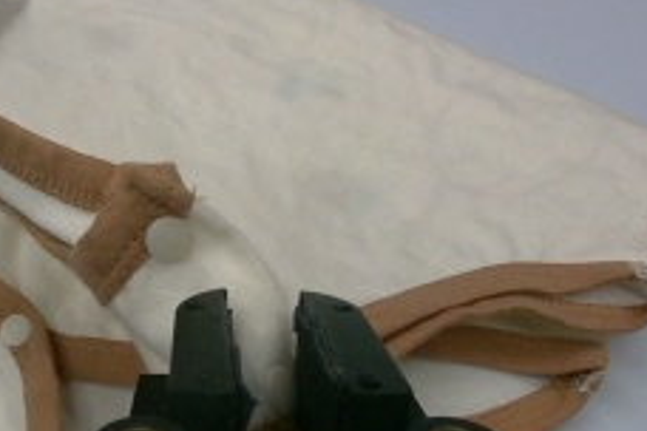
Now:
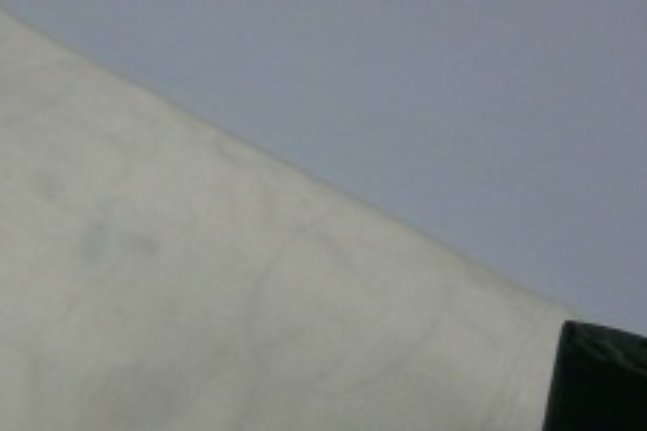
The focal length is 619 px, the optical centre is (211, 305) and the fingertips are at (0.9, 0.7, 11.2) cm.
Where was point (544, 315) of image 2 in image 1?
out of view
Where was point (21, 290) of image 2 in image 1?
[232, 114]
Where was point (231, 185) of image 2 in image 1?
[403, 53]
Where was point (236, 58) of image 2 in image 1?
out of view
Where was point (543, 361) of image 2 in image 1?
out of view
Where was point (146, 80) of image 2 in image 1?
out of view
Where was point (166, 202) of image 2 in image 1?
[347, 63]
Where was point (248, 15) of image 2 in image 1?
out of view
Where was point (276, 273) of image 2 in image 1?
[450, 115]
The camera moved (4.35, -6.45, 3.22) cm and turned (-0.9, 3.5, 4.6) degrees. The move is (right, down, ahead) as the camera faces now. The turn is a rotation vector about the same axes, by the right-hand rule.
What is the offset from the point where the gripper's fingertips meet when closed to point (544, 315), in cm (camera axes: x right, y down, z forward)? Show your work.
Match in image 1: out of view, so can't triangulate
Estimated depth ≈ 16.5 cm
Right of the camera = (x − centre x) × depth / focal length = (544 − 211) × 16.5 / 619 = 8.9 cm
Down from the camera = (y − centre y) × depth / focal length = (315 − 305) × 16.5 / 619 = 0.3 cm
From the fingertips = (right, down, depth) − fingertips = (8.9, 0.3, 16.5) − (0.9, 0.7, 11.2) = (8.0, -0.4, 5.3) cm
Between the fingers? no
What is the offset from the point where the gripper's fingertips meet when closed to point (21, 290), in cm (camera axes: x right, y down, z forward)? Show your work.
Match in image 1: (232, 114)
Lens distortion: small
Without the rotation = (232, 114) rotated by (0.9, -3.5, -4.6) degrees = (178, 104)
Disparity in y = 104 − 290 = -186 px
Pixels from centre = 104 − 305 = -201 px
Depth = (focal length × move down − pixels from centre × move ahead) / disparity = (619 × (-6.45) − (-201) × 3.22) / (-186) = (-3992.55 − (-647.22)) / (-186) = -3345.33 / (-186) = 18.0 cm
Right of the camera = (x − centre x) × depth / focal length = (21 − 211) × 18.0 / 619 = -5.5 cm
Down from the camera = (y − centre y) × depth / focal length = (290 − 305) × 18.0 / 619 = -0.4 cm
From the fingertips = (right, down, depth) − fingertips = (-5.5, -0.4, 18.0) − (0.9, 0.7, 11.2) = (-6.4, -1.1, 6.8) cm
Between the fingers? no
